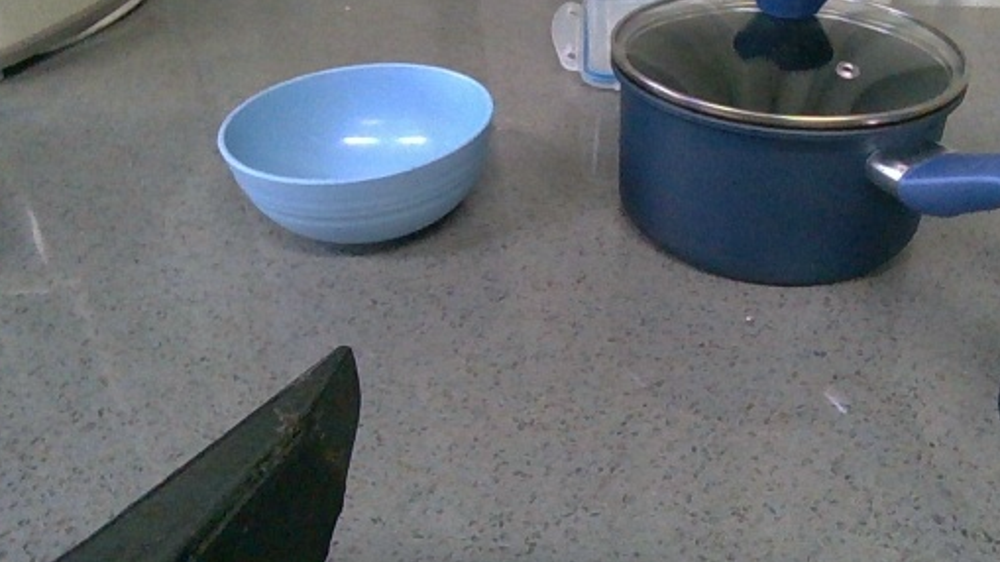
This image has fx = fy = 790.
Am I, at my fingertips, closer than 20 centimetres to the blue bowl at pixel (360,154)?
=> No.
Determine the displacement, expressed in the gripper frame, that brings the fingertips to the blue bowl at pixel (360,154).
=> Left by 14.7 centimetres; down by 13.5 centimetres; forward by 32.4 centimetres.
